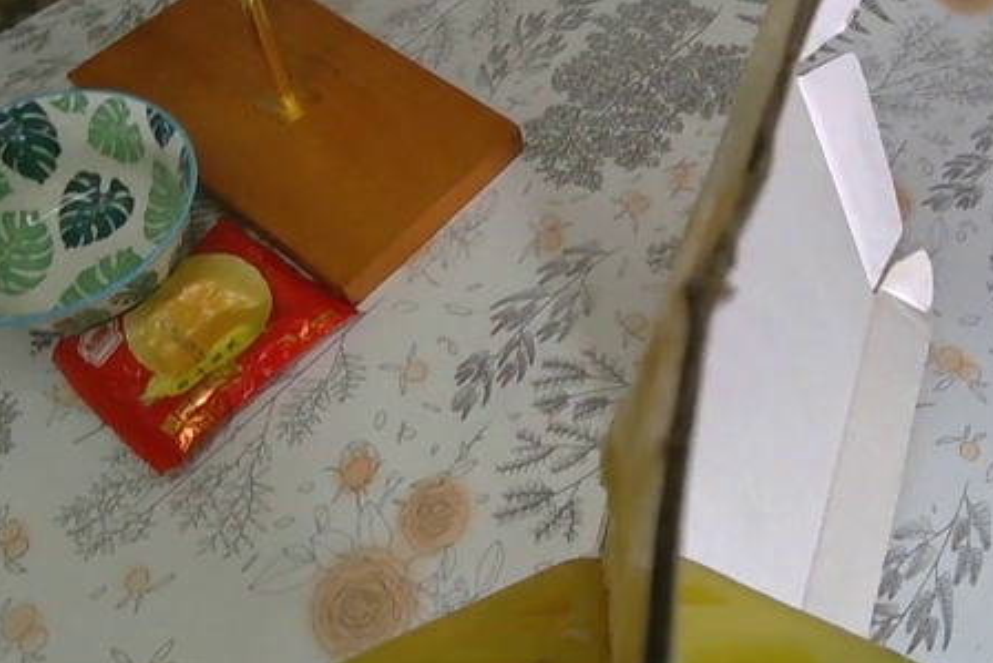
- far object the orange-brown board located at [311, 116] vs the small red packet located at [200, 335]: The orange-brown board.
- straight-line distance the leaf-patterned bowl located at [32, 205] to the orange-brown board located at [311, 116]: 13.3 centimetres.
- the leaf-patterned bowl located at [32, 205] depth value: 39.9 centimetres.
